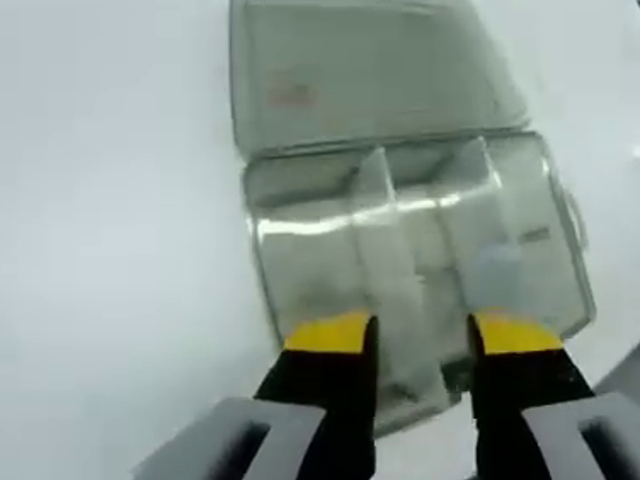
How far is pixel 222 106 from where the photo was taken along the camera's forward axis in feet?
0.596

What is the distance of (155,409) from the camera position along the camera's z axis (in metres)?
0.154

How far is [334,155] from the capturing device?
0.488ft

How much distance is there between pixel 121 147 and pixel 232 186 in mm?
66

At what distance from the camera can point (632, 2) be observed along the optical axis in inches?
13.59

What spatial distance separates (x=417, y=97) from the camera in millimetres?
174

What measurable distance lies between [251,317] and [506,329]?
0.118 meters

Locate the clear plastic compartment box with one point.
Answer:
(411, 268)

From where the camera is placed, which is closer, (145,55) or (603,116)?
(145,55)

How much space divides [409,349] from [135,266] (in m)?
0.132

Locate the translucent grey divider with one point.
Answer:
(377,251)

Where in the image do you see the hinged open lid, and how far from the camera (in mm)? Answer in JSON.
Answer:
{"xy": [360, 72], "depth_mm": 173}

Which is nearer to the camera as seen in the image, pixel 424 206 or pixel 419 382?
pixel 419 382

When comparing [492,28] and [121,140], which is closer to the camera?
[121,140]

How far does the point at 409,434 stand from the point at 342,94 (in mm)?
184

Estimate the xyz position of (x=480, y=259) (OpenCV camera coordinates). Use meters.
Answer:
(0.075, 0.011, 0.160)

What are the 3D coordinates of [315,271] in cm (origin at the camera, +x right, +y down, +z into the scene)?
(-0.2, 1.6, 18.0)

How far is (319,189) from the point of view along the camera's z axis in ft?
0.595

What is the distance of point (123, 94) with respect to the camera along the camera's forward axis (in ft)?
0.556

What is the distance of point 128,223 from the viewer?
0.165 m
